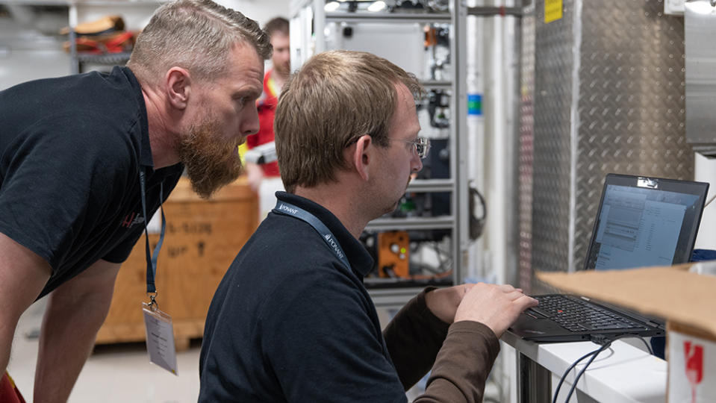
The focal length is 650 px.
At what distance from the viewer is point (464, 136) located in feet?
9.68

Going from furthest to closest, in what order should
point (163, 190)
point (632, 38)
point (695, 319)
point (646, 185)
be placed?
1. point (632, 38)
2. point (163, 190)
3. point (646, 185)
4. point (695, 319)

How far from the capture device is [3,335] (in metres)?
1.19

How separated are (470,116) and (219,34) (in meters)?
2.54

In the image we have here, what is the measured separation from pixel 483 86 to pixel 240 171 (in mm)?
2472

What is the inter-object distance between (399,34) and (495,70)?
1091 millimetres

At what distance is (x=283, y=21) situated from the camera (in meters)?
3.89

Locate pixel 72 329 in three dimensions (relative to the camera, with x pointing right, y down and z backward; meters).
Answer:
(-0.80, 0.36, -1.83)

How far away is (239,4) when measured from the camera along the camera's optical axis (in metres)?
5.73

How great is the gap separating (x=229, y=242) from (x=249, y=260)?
3.09 meters

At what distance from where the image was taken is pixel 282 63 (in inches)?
152

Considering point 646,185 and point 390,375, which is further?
point 646,185

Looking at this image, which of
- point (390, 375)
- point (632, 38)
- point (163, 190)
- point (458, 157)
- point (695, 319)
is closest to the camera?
point (695, 319)

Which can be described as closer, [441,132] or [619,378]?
[619,378]

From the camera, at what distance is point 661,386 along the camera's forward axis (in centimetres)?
107

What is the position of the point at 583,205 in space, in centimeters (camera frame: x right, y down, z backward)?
(85, 2, -246)

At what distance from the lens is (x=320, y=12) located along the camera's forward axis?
2.76 meters

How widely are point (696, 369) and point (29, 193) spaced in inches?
42.5

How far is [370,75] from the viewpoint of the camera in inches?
47.1

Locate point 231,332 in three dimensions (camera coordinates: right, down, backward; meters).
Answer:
(-0.20, 0.21, -1.06)

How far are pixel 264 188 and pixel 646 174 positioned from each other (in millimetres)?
1837

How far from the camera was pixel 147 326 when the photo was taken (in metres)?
1.72
